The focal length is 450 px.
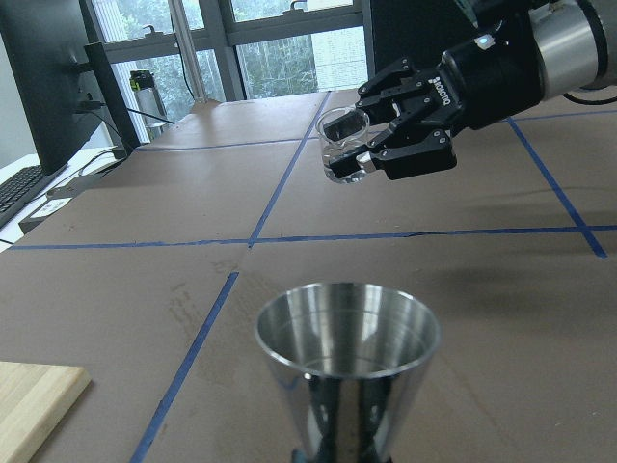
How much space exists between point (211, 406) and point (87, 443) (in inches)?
3.96

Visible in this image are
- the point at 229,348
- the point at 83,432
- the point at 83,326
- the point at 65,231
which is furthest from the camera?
the point at 65,231

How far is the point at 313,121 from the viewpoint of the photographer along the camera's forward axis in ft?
3.40

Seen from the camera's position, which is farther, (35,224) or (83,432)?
(35,224)

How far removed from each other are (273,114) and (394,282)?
0.78m

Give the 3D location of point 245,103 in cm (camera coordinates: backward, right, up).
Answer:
(-128.2, -18.2, 37.3)

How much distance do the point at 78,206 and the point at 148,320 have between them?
16.33 inches

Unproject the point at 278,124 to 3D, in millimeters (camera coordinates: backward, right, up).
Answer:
(-1049, -72, 256)

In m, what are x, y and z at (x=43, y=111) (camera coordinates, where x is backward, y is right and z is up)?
(-0.844, -0.501, 0.232)

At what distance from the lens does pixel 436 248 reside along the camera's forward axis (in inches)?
20.42

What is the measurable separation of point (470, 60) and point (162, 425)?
1.213ft

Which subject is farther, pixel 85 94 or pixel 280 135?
pixel 85 94

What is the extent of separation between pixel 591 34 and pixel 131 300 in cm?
50.4

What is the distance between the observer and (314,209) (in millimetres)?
647

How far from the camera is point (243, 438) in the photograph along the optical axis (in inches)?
13.34

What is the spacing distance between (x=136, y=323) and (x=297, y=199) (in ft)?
1.00

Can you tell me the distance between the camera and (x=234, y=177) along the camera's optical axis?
2.631ft

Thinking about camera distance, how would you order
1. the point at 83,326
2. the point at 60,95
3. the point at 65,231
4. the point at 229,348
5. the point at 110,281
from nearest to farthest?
the point at 229,348
the point at 83,326
the point at 110,281
the point at 65,231
the point at 60,95

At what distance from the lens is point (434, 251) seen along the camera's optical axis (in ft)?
1.68

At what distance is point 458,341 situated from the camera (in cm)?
38.9

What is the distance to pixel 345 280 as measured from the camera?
1.613ft

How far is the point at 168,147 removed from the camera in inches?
40.36
